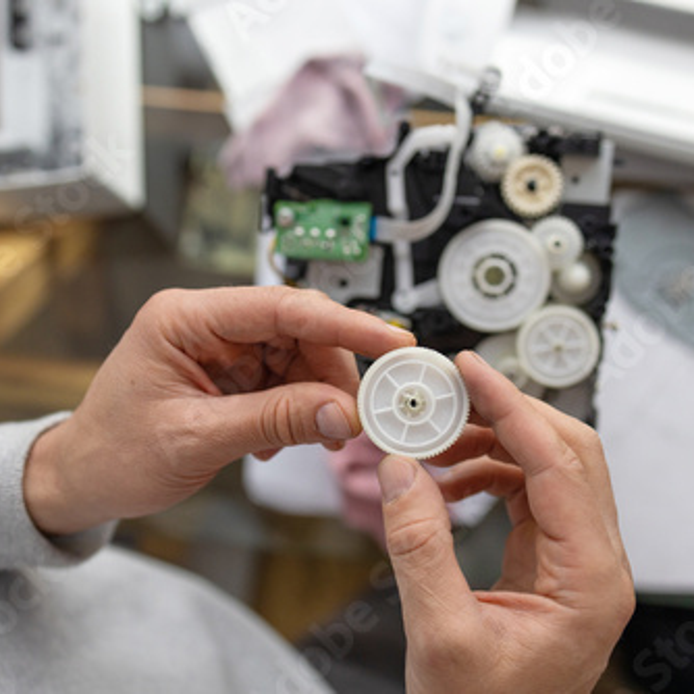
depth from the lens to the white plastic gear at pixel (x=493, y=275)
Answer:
Around 21.5 inches.
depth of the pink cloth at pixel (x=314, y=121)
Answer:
Around 27.3 inches.
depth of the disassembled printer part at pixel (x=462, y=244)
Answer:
Around 21.6 inches.
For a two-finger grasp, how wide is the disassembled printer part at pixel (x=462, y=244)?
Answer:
It measures about 8.2 inches.
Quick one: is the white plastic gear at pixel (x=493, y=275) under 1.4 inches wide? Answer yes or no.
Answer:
no
